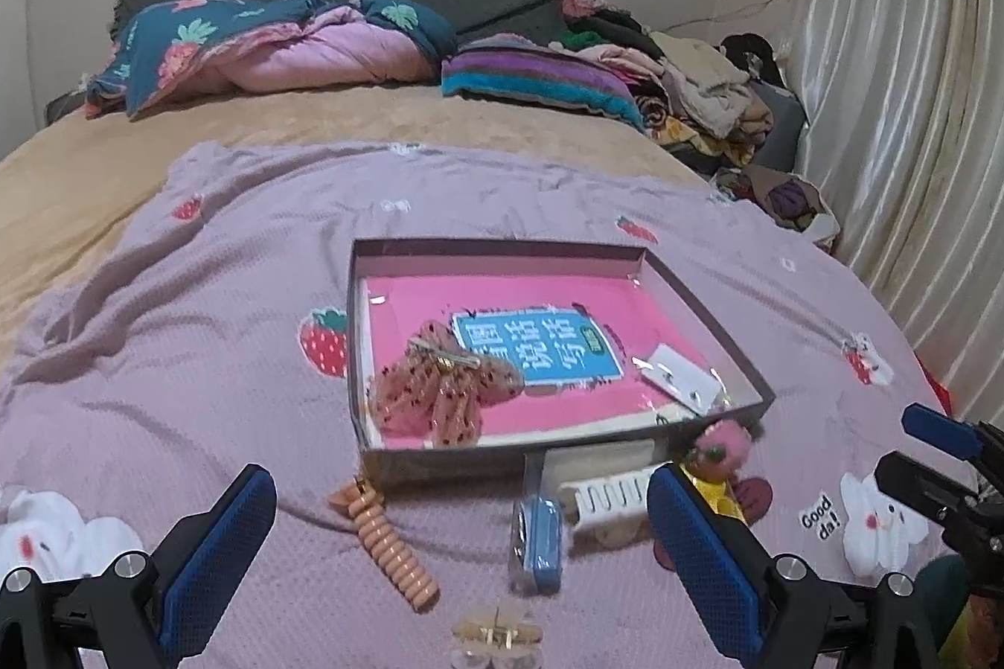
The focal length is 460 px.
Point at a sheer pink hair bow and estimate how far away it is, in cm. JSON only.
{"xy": [436, 390], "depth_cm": 27.6}
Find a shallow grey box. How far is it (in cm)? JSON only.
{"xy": [403, 255], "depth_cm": 40.6}
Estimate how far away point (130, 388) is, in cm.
27.4
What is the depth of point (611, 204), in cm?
62.0
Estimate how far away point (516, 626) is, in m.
0.188
